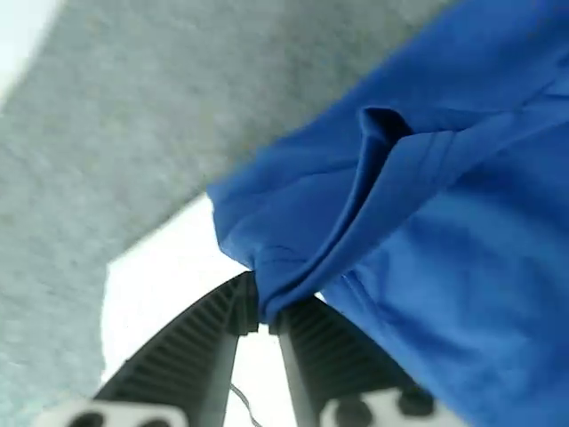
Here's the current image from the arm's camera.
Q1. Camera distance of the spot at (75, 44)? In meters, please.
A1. 0.294 meters.

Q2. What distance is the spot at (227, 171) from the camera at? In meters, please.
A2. 0.268 meters.

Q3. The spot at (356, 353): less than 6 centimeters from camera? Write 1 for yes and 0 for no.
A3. 0

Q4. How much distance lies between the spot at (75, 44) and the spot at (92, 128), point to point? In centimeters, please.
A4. 6.2 centimeters.

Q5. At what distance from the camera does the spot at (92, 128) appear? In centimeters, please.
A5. 29.6 centimeters.

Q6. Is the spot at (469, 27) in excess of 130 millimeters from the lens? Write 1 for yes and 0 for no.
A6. 1

